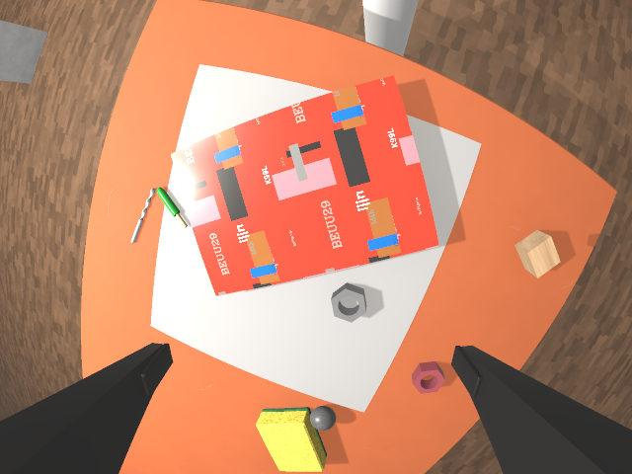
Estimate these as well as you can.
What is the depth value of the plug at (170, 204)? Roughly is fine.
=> approximately 32 cm
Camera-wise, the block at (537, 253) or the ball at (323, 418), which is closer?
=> the block
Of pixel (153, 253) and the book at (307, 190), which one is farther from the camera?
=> pixel (153, 253)
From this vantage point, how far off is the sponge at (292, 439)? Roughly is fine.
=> approximately 34 cm
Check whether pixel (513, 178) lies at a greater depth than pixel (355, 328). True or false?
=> false
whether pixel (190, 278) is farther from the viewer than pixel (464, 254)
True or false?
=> true
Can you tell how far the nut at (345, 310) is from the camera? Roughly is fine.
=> approximately 32 cm
